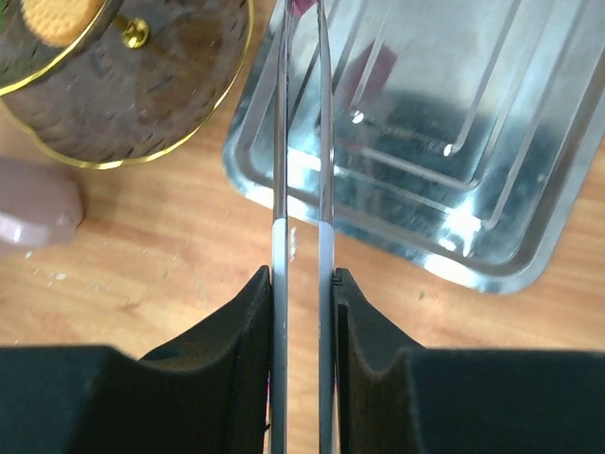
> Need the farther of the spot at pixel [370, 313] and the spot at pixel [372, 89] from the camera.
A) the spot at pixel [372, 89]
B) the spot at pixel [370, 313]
A
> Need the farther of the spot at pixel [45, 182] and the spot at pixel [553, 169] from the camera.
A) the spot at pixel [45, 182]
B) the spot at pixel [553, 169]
A
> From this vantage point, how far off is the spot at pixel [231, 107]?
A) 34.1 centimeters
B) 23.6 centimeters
A
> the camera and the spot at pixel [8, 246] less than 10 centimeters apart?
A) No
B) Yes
A
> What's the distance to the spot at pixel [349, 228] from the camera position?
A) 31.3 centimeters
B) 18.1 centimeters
A
